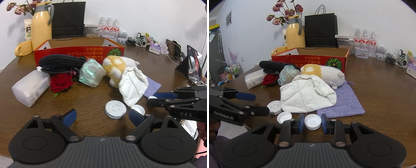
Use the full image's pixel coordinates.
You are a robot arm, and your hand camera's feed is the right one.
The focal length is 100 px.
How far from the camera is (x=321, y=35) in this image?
63.4 centimetres

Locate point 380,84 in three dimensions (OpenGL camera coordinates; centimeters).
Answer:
(23.8, 3.2, -27.9)

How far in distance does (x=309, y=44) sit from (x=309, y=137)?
0.73 metres

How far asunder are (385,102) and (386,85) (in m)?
0.11

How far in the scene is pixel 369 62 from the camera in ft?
1.62

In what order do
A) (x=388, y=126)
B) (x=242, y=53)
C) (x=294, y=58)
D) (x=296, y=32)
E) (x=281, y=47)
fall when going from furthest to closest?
(x=242, y=53) → (x=281, y=47) → (x=296, y=32) → (x=294, y=58) → (x=388, y=126)

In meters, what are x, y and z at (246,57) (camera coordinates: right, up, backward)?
(-1.130, 0.610, -1.270)

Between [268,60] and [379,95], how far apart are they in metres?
1.27

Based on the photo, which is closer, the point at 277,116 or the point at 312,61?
the point at 277,116

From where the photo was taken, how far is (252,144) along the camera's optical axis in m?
0.05

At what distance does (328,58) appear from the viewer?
30.8cm

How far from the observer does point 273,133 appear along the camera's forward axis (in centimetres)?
7.8

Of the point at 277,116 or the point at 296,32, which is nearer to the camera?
the point at 277,116

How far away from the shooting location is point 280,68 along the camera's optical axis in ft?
0.93

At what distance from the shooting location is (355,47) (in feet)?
1.98

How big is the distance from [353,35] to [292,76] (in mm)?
688

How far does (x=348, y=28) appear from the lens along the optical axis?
609 millimetres
